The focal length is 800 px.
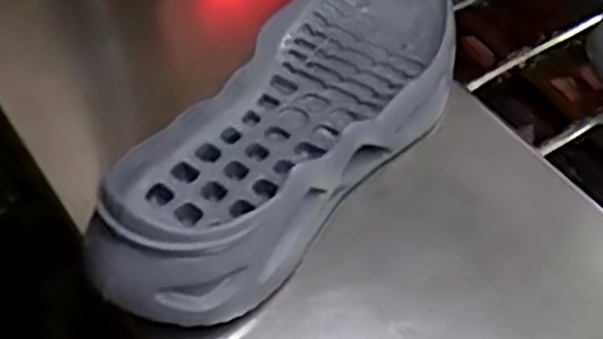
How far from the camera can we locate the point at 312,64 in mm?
482

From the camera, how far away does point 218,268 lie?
1.215 feet

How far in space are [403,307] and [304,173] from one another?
8.3 centimetres

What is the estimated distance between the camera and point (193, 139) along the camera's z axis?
1.387 feet

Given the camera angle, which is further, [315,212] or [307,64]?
[307,64]

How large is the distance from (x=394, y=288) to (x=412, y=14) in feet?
0.605

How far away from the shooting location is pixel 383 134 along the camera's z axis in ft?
1.420

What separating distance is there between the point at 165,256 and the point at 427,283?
0.136m

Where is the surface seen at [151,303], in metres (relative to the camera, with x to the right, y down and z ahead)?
(-0.068, 0.061, 0.365)

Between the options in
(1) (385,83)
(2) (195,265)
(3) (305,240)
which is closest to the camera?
(2) (195,265)

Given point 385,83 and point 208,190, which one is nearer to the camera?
point 208,190

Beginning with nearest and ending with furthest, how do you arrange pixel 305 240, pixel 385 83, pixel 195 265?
pixel 195 265
pixel 305 240
pixel 385 83

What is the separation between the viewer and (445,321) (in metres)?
0.395

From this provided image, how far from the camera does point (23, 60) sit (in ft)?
1.601

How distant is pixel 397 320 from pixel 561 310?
84mm

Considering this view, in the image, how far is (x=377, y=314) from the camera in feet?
1.292

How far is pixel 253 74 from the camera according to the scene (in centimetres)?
45.8

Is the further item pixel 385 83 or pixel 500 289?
pixel 385 83

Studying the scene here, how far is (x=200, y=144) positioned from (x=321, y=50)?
0.354ft

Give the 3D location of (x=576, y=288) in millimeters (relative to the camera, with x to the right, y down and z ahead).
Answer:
(141, 61, 404)

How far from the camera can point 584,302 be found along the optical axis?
1.306 ft

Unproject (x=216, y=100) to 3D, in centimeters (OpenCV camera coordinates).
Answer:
(-4.6, -3.8, 43.6)

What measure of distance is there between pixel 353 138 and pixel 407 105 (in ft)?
0.142
